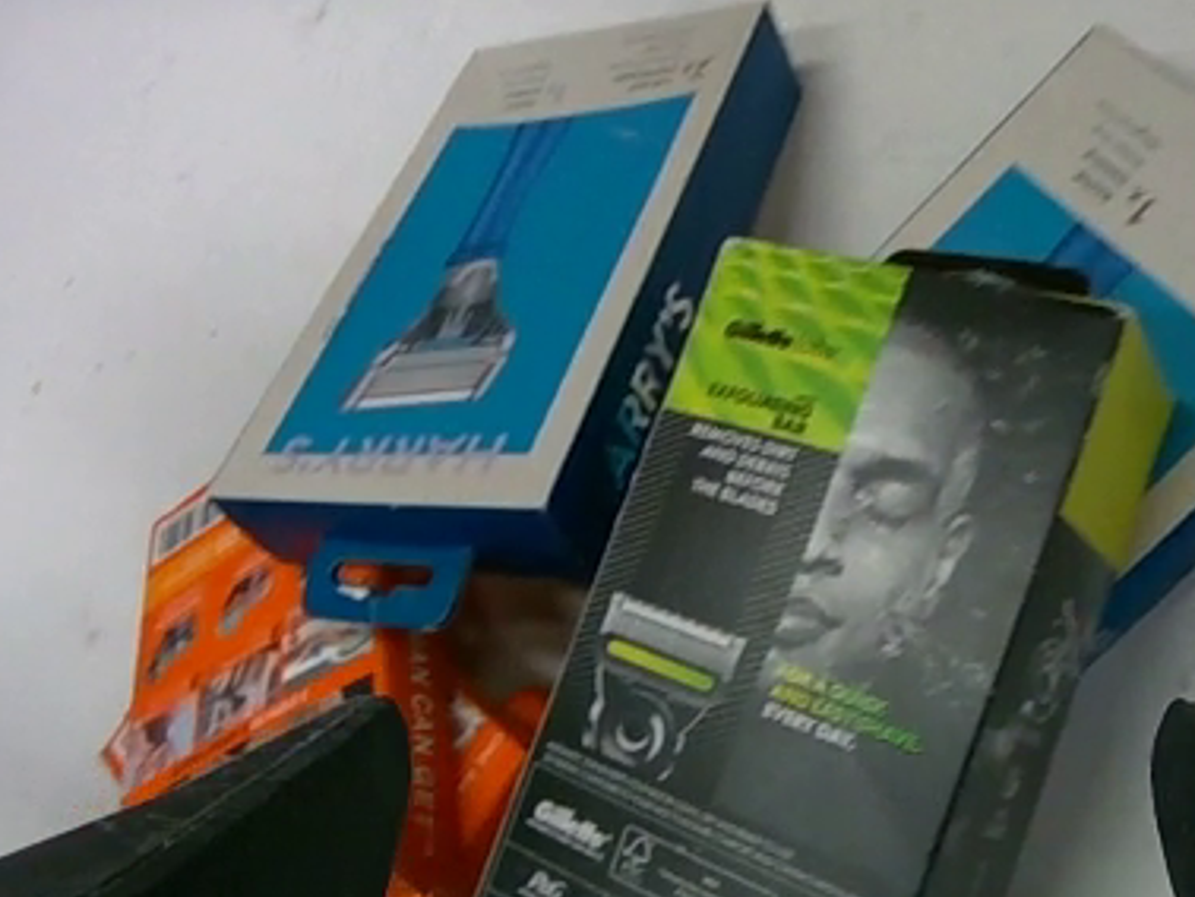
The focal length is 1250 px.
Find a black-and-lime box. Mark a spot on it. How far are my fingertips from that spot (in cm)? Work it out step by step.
Where the fingertips would meet: at (756, 705), depth ≈ 14.9 cm
Black-and-lime box: at (747, 876), depth ≈ 24.5 cm
Forward = object depth - fingertip depth = 24.5 - 14.9 = 9.6 cm
Right of the fingertips ≈ -0.4 cm
Down from the fingertips ≈ 4.6 cm
Distance = sqrt(forward^2 + right^2 + down^2) = sqrt(9.6^2 + (-0.4)^2 + 4.6^2) = 10.7 cm
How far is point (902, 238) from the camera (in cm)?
32.9
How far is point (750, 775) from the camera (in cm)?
25.0
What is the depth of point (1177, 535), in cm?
28.4
